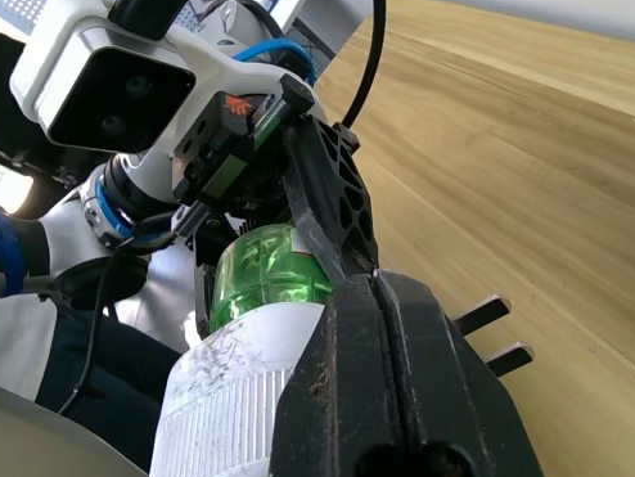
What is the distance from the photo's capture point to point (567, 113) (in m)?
0.401

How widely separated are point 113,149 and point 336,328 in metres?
0.141

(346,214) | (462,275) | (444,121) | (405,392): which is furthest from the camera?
(444,121)

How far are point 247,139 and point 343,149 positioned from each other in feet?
0.112

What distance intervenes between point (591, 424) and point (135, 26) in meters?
0.315

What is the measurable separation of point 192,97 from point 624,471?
0.297 meters

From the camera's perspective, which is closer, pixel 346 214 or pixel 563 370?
pixel 346 214

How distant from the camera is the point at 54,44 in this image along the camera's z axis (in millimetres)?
152

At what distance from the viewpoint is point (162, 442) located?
10.0 centimetres

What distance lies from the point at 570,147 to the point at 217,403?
0.376 meters

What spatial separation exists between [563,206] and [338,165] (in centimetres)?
27.0

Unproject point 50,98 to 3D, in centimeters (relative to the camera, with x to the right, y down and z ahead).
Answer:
(-8.5, -4.5, 16.0)

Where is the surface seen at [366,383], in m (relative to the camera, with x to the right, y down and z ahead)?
(0.006, 0.019, 0.064)

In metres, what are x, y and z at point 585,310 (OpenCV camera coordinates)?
(0.177, 0.048, 0.324)

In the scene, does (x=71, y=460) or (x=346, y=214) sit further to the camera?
(x=71, y=460)

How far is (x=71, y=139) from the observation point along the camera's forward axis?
0.171 m

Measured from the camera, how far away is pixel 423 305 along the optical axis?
79mm

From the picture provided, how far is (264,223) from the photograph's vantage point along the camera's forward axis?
195 mm

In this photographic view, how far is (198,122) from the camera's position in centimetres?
19.4

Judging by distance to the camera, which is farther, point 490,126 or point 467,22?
point 467,22

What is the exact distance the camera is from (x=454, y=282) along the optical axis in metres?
0.406

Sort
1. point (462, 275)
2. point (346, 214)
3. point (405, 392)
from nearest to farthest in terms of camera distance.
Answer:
point (405, 392) → point (346, 214) → point (462, 275)

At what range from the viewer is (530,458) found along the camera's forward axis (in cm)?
6.0
